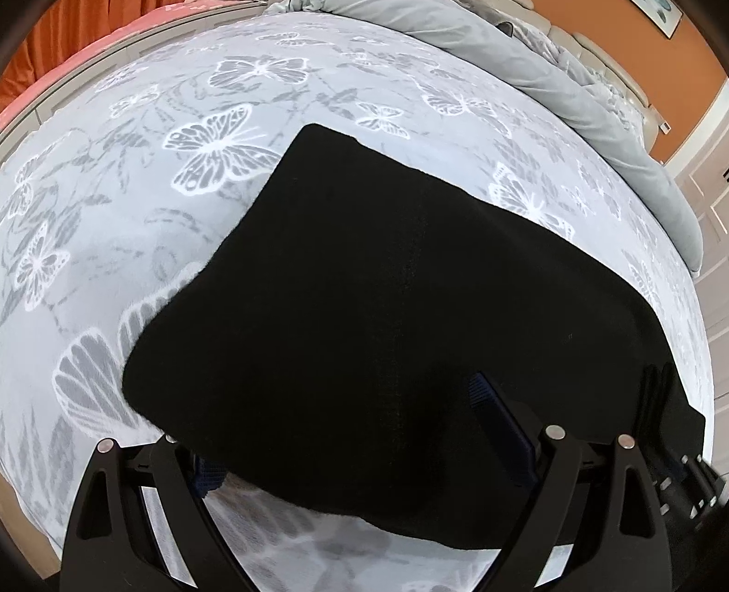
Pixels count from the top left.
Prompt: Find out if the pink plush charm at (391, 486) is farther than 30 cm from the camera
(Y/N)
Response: No pink plush charm in view, so I can't say.

